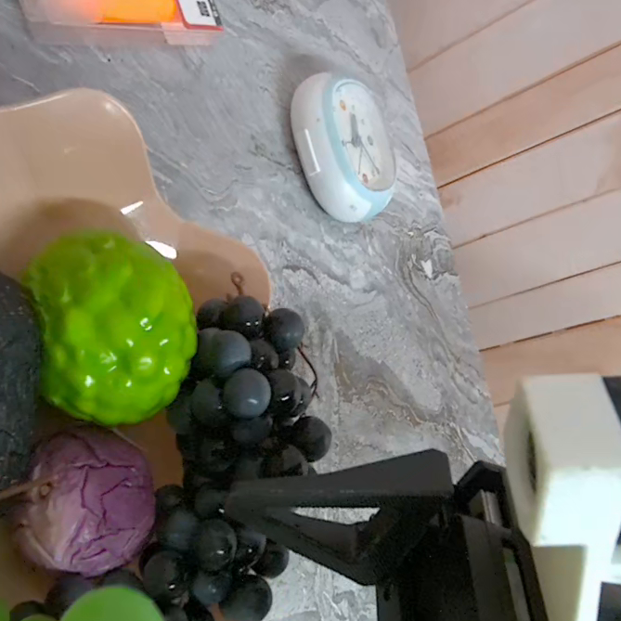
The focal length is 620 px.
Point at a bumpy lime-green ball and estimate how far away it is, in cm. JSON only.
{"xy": [106, 292], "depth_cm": 22.9}
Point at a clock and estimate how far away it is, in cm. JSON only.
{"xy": [335, 110], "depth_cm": 44.7}
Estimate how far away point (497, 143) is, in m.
0.685
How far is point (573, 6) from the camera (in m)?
0.612
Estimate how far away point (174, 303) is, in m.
0.242
